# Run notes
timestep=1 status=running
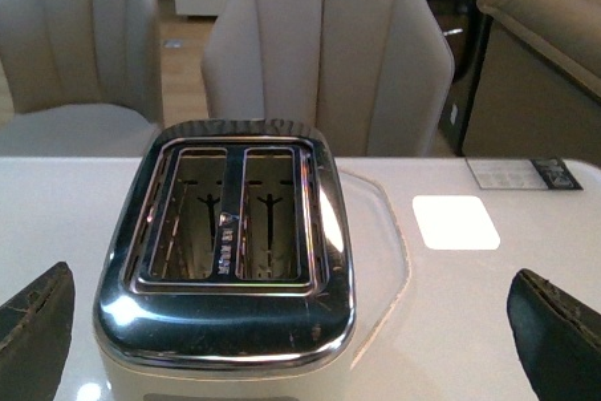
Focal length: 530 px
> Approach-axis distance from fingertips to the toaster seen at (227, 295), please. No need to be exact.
Roughly 145 mm ahead of the tips.
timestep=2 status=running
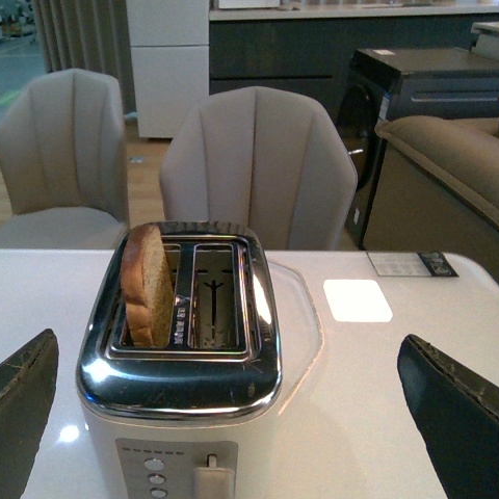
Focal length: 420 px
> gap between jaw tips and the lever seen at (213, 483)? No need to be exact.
The fingertips are 251 mm from the lever seen at (213, 483).
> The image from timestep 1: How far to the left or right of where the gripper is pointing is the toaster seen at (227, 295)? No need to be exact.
19 mm to the left, approximately.
